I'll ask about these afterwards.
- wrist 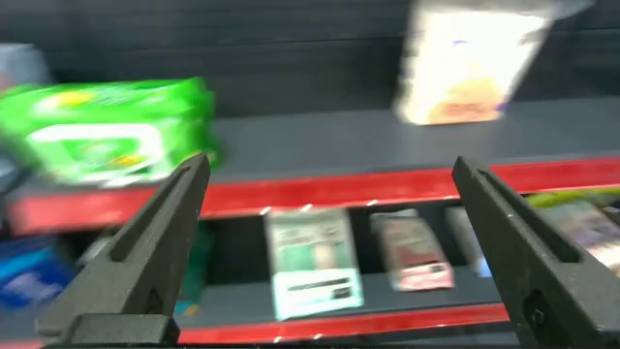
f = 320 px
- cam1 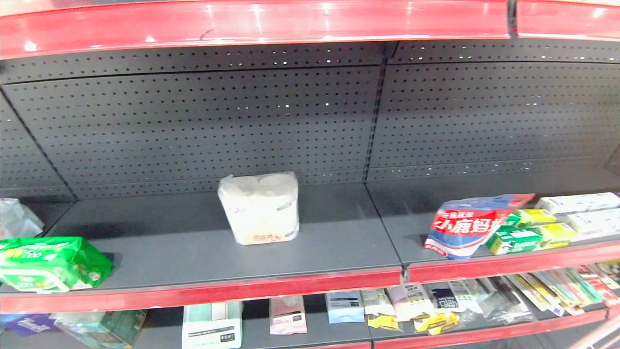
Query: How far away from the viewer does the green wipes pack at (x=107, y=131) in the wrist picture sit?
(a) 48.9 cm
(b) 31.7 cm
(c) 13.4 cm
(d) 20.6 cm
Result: (b) 31.7 cm
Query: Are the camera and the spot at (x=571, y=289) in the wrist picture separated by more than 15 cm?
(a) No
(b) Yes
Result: (a) No
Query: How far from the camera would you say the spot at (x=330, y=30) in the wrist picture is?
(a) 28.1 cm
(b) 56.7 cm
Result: (b) 56.7 cm
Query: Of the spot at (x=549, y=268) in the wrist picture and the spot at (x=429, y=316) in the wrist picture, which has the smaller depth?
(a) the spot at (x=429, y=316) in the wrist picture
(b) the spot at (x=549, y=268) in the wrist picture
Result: (b) the spot at (x=549, y=268) in the wrist picture
